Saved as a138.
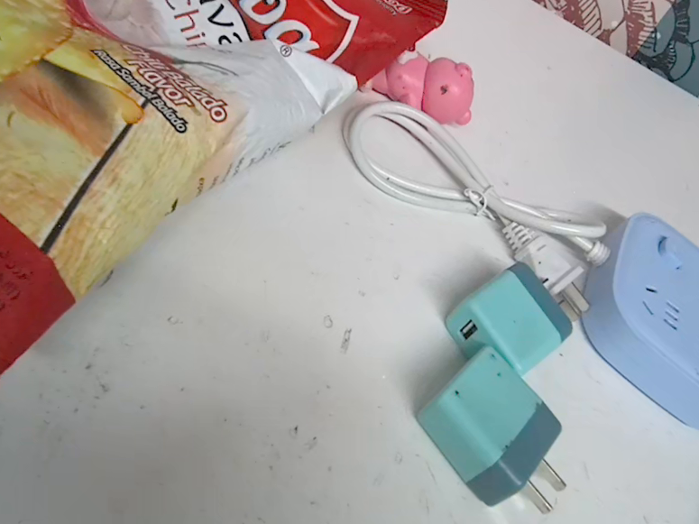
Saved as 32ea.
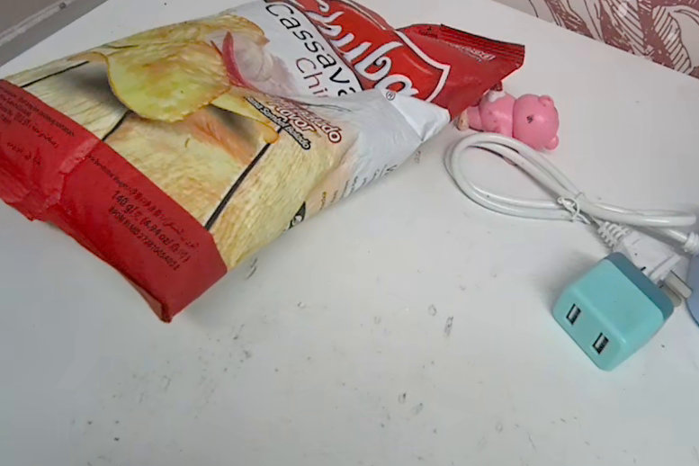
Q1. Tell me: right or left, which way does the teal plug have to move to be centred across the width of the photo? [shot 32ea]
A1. left

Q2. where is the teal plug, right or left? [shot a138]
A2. right

